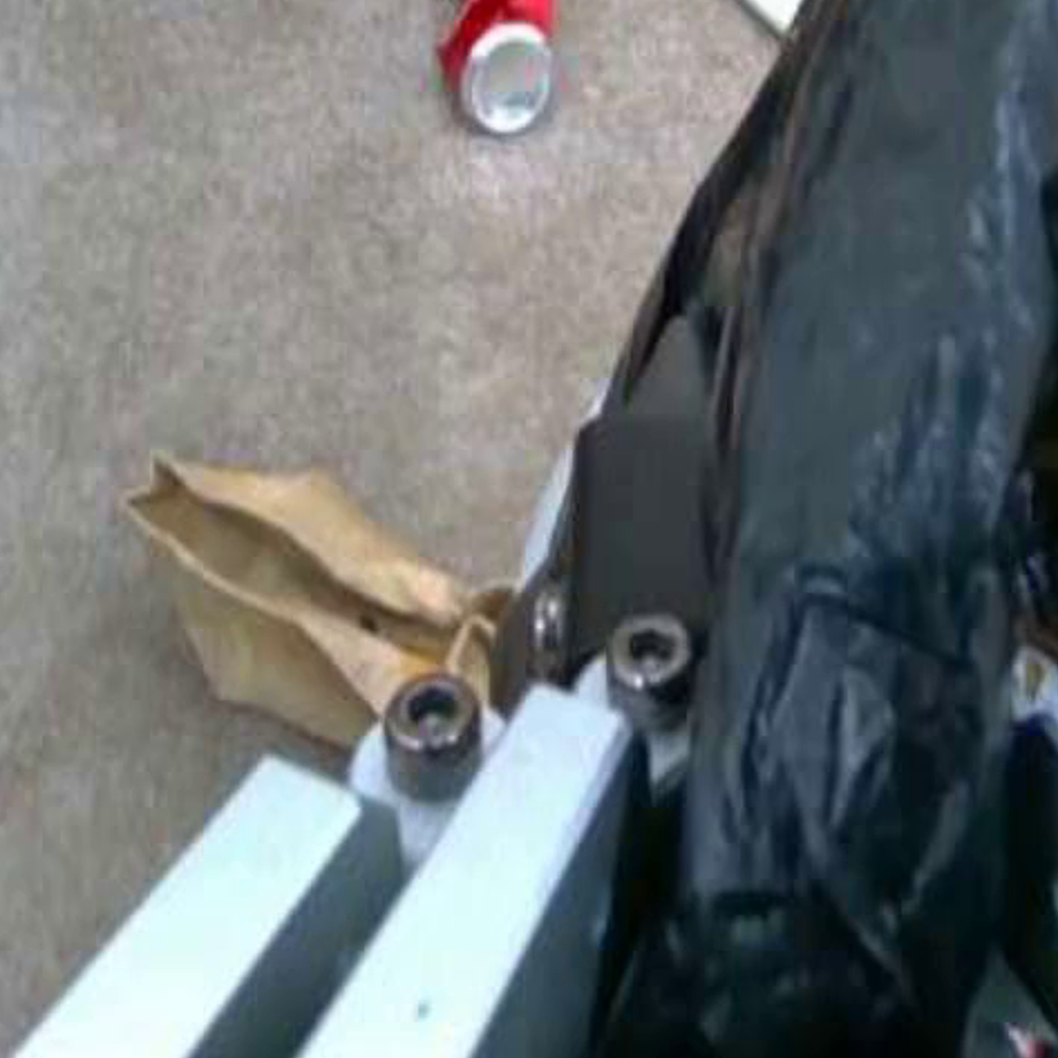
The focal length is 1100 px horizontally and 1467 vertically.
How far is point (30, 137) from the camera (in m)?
0.577
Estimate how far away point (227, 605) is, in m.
0.454
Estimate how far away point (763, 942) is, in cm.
8.1
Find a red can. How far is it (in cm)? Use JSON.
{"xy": [497, 3], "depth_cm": 61.7}
